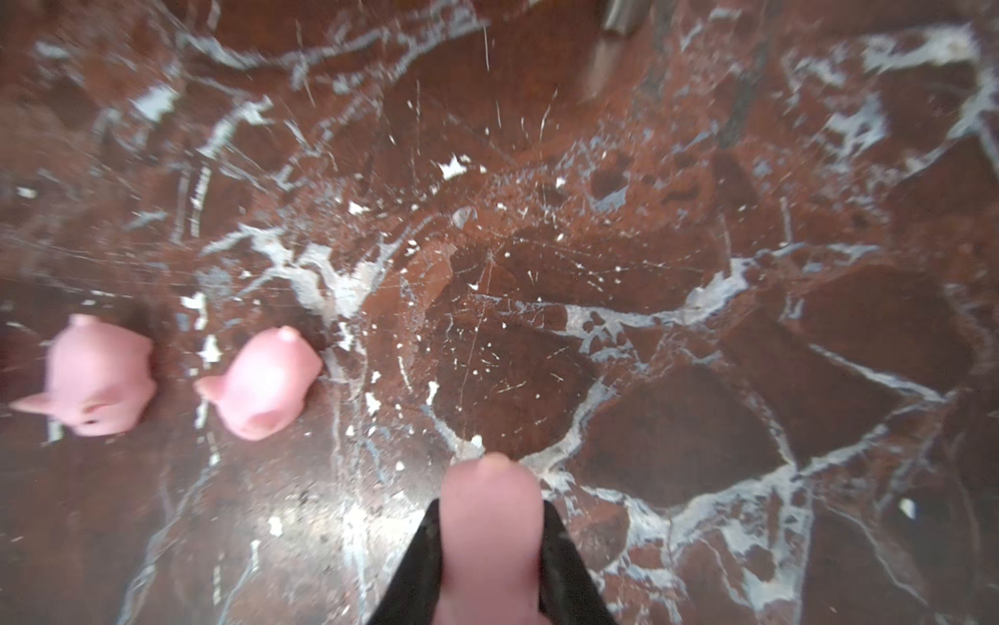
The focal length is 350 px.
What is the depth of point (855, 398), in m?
0.154
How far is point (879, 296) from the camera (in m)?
0.157
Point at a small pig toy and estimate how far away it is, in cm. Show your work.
Position in the image: (258, 396)
Edge pixels: (240, 351), (293, 420)
Apparent span = sqrt((293 - 240)**2 + (420 - 351)**2) = 87 px
Actual span ~ 3.4 cm
Distance = focal length * actual span / apparent span = 350 * 3.4 / 87 = 13.7 cm
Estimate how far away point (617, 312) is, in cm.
16.2
